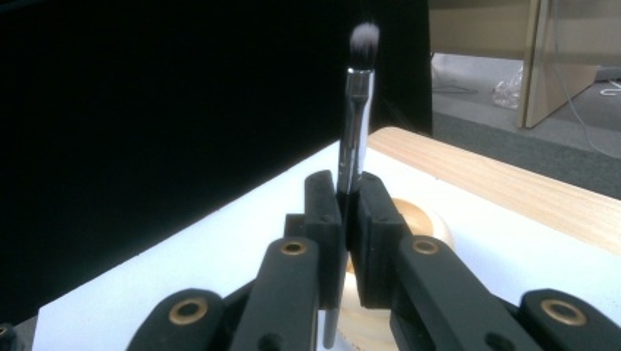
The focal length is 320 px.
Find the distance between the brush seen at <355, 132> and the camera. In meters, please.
Around 0.084 m
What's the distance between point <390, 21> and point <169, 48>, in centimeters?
Around 86.9 cm
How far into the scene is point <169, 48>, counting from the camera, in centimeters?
Around 93.7 cm
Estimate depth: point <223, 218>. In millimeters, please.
Around 467 mm
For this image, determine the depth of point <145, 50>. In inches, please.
Around 35.6 in
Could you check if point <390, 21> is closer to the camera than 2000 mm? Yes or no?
Yes
